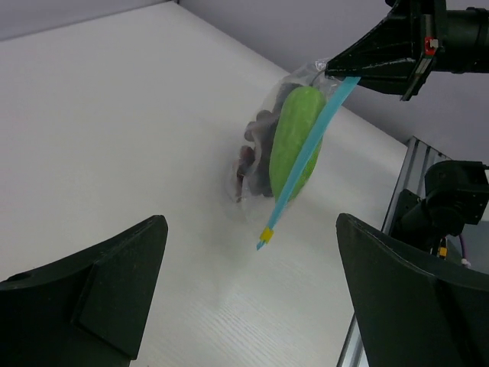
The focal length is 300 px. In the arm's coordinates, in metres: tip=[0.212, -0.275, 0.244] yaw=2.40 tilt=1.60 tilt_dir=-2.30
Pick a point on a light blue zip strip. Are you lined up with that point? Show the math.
Light blue zip strip: pixel (348, 84)
Spot straight below the gripper: (193, 340)
Error right in the image ≈ 0.102 m
Error up in the image ≈ 0.188 m
Image right, in the arm's axes = (cos(yaw), sin(yaw)) = (cos(2.40), sin(2.40)) = (-0.737, 0.675)
Image up, in the arm's axes = (-sin(yaw), cos(yaw)) = (-0.675, -0.737)
Move = error right × image right + error up × image up = 0.102 × (-0.737, 0.675) + 0.188 × (-0.675, -0.737) = (-0.202, -0.070) m
Target = tip + move = (0.212, -0.275) + (-0.202, -0.070) = (0.010, -0.345) m
Length of the move = √((-0.202)² + (-0.070)²) = 0.214 m
Lined up (within 0.02 m)? 0.214 ≥ 0.02, so no
